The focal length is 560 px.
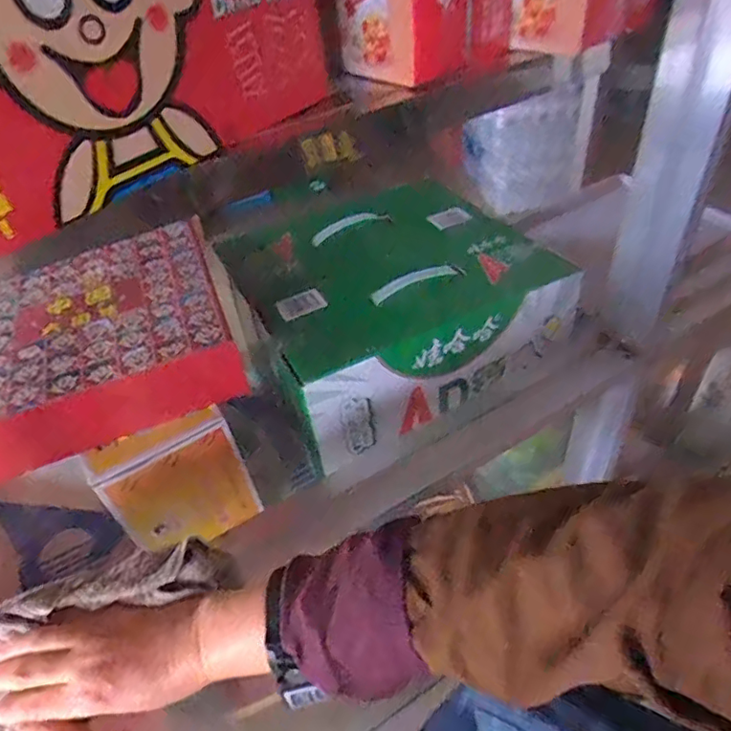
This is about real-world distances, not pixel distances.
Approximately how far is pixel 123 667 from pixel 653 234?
1107mm

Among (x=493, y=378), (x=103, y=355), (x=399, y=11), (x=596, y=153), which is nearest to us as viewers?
(x=399, y=11)

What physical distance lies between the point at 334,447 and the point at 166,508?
17.8cm

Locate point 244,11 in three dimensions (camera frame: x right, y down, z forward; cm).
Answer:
(-7.2, -20.9, 32.9)

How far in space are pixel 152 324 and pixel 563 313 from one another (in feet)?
1.440

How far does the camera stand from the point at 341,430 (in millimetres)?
574

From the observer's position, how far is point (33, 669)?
0.355 m

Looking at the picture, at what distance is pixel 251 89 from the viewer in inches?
14.00

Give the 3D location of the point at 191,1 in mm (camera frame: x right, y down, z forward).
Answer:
(-94, -198, 303)

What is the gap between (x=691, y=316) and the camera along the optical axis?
0.803 m

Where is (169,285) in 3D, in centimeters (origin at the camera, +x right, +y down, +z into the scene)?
(-20.3, -8.3, 57.7)

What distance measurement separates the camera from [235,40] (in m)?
0.331

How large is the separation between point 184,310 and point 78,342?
0.100 meters

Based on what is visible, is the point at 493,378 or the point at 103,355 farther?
the point at 493,378

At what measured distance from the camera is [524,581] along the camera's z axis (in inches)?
11.00

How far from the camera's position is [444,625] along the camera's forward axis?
29.9 cm

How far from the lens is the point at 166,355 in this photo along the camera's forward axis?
0.497 meters

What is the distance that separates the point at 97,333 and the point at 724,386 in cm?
111.3

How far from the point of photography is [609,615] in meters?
0.244

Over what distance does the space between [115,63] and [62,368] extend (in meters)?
0.300

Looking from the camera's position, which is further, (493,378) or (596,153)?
(596,153)

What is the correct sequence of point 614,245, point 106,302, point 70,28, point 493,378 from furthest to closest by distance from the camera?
point 614,245 > point 493,378 > point 106,302 > point 70,28

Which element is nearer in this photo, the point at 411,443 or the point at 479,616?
the point at 479,616
